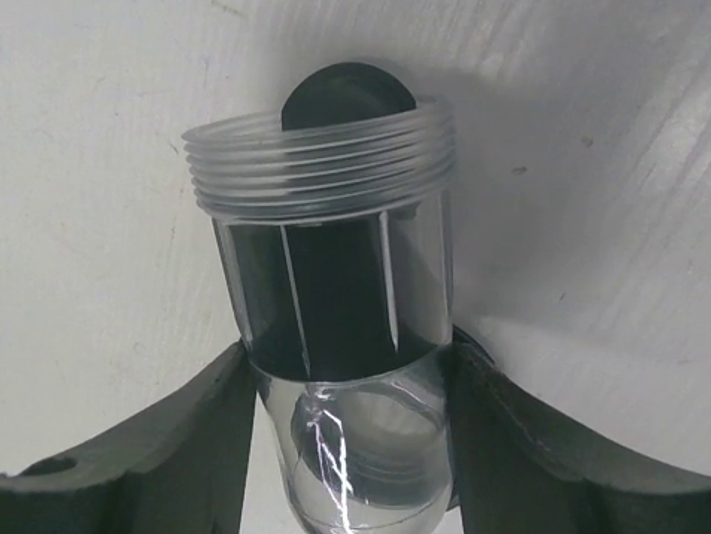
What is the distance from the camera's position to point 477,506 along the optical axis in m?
0.104

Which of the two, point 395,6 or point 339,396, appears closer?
point 339,396

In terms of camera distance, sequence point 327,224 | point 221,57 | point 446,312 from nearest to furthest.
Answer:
1. point 327,224
2. point 446,312
3. point 221,57

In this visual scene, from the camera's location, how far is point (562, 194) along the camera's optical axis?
0.157m

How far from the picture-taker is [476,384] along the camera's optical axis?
0.377 feet

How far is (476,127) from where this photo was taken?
0.513 ft

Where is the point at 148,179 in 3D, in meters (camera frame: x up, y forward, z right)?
(0.028, 0.188, -0.066)

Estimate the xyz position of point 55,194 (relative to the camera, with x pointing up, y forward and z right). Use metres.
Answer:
(0.025, 0.200, -0.102)

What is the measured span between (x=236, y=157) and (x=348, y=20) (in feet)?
0.206

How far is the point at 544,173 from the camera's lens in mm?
156

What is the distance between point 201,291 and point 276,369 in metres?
0.081

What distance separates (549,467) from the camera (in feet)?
0.238

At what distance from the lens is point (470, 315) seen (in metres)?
0.179

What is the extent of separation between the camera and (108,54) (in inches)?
6.87

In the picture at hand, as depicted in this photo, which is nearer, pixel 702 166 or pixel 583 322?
pixel 702 166

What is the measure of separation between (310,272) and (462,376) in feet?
0.128

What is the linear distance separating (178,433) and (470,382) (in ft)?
0.191

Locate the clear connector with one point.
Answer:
[328, 279]
